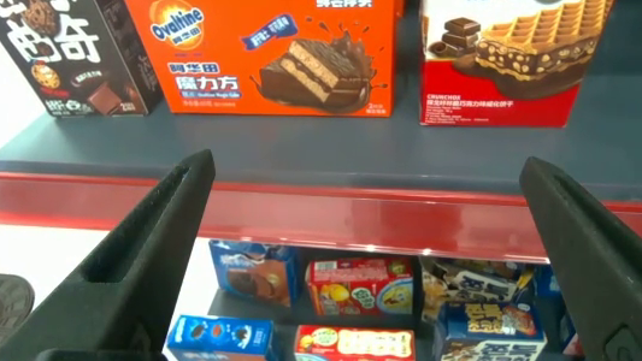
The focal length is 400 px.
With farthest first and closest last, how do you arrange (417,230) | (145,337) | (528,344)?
(528,344) > (417,230) > (145,337)

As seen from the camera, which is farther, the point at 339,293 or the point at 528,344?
the point at 339,293

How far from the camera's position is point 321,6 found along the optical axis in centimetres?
23.9

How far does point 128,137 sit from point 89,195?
2.00 inches

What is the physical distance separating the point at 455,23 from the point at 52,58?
11.35 inches

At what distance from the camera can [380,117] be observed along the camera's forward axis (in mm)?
283

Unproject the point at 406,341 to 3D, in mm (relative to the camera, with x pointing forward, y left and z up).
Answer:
(495, -110, -206)

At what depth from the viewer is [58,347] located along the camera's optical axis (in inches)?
2.54

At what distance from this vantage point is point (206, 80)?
0.291m

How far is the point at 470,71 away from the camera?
0.244m

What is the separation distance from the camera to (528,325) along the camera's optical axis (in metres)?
0.419

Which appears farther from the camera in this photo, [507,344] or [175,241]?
[507,344]

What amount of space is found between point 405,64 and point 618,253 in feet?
0.877

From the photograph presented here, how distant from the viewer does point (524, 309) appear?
1.421 feet

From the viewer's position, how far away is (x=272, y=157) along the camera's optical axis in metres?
0.266

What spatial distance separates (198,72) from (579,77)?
252 millimetres

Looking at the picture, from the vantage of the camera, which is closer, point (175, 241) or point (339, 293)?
point (175, 241)

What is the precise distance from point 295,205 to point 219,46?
0.120 meters

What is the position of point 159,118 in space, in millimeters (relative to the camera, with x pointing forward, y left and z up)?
(316, 127, 49)

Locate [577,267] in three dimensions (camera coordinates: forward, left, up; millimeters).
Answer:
(93, -63, -21)

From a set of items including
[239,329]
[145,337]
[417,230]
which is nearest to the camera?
[145,337]

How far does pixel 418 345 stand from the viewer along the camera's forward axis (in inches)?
21.45

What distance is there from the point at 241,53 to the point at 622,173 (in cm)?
24.7
